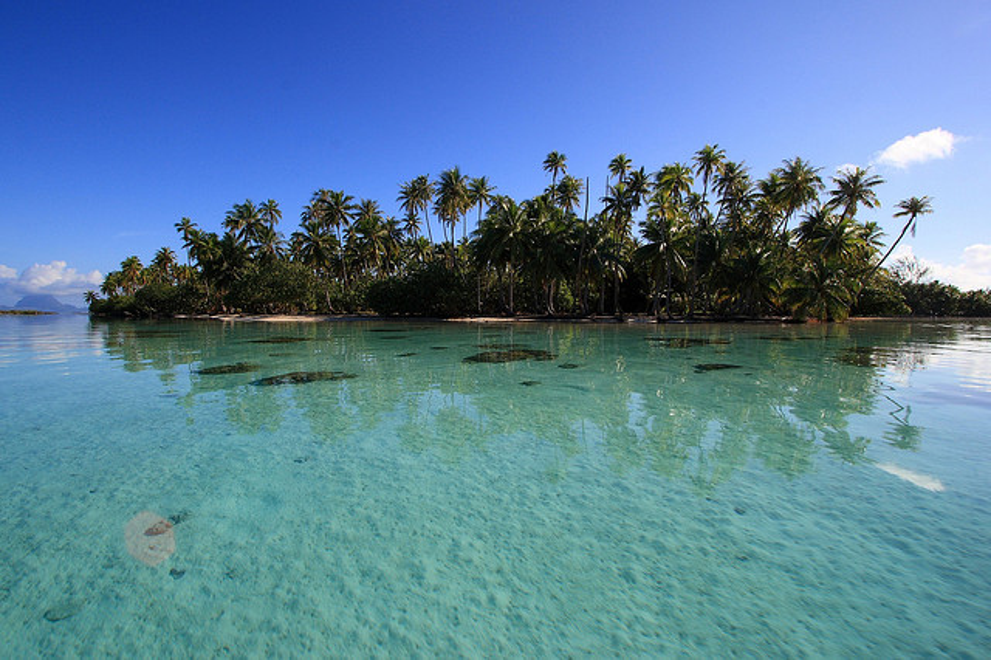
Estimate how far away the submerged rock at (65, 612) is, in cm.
298.2
